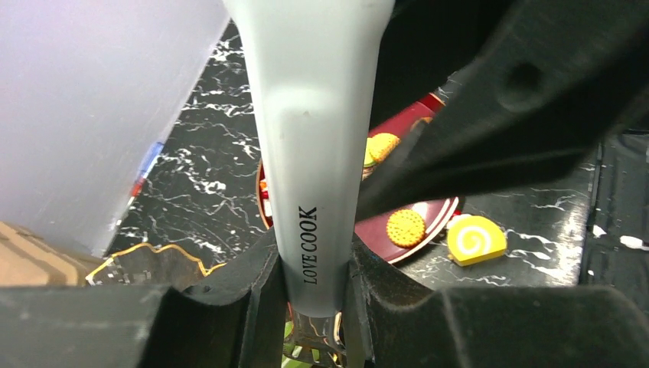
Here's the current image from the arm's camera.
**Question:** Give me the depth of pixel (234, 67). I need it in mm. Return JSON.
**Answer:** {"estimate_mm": 690}

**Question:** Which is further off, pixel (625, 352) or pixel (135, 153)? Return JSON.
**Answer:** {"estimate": "pixel (135, 153)"}

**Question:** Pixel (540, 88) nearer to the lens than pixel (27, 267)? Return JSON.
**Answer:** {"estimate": true}

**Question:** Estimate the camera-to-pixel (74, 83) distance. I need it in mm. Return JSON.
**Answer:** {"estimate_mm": 549}

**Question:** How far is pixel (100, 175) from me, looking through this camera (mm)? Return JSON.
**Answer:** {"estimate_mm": 611}

